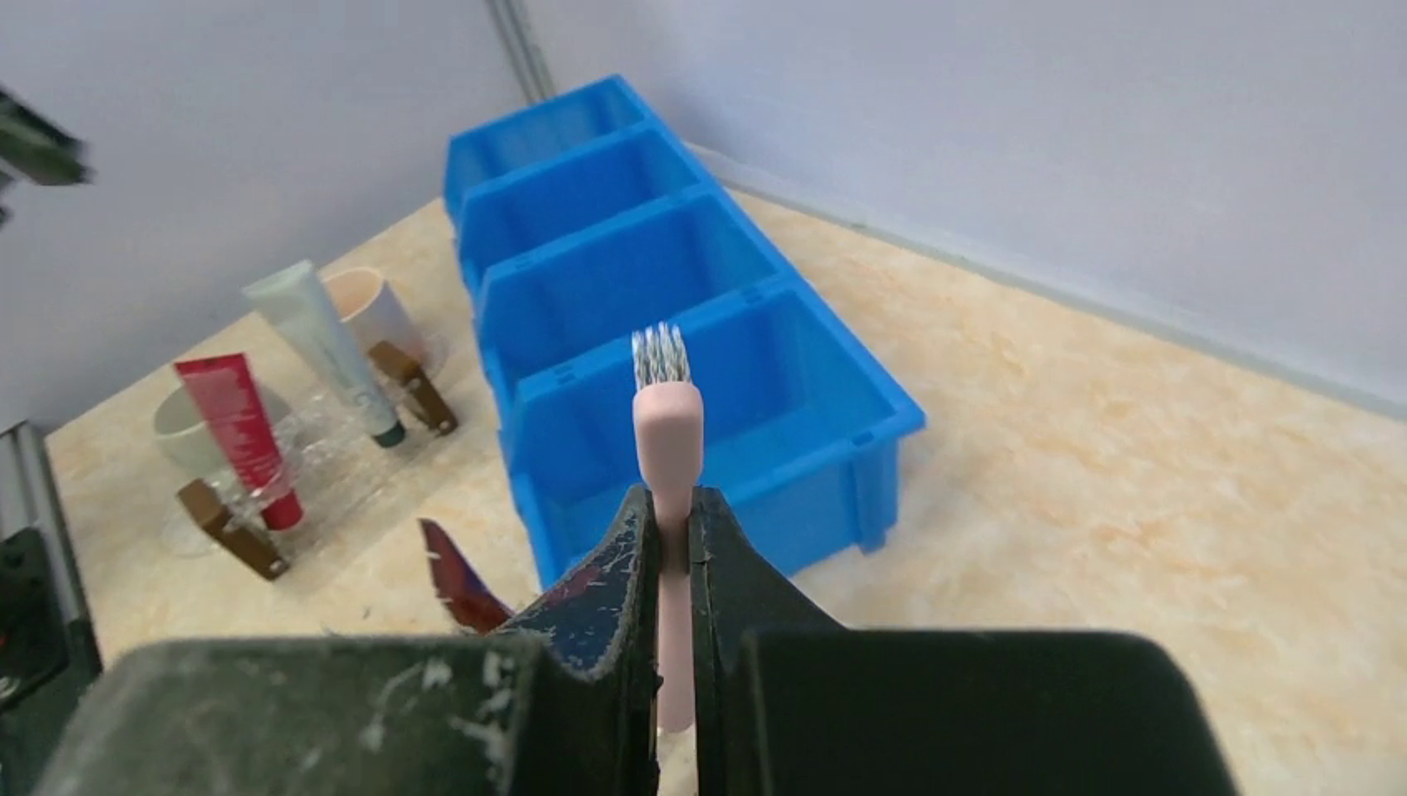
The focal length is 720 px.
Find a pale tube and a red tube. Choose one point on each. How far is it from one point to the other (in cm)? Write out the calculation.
Pale tube: at (291, 299), depth ≈ 50.5 cm
Red tube: at (218, 377), depth ≈ 49.1 cm
Difference across the image ≈ 7.0 cm
Depth difference = 50.5 − 49.1 = 1.4 cm
Total distance = √(difference across the image² + depth difference²) = √(7.0² + 1.4²) = 7.1 cm
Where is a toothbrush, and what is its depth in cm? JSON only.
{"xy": [666, 405], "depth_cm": 10.8}
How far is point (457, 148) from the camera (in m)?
0.785
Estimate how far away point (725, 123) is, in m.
0.803
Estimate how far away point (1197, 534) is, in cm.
42.2
